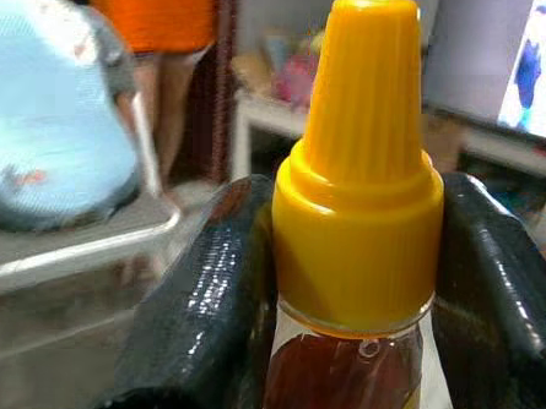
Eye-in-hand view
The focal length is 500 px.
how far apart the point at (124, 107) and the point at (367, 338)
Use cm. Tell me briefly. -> A string stretched from the point at (124, 107) to the point at (367, 338) would measure 111 cm.
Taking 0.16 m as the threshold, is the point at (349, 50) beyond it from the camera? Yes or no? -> No
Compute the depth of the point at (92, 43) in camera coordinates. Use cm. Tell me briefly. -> From where the picture was taken, the point at (92, 43) is about 101 cm away.
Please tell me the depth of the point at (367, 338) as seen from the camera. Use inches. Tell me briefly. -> Seen from the camera, the point at (367, 338) lies at a depth of 3 in.
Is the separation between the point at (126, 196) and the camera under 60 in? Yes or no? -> Yes
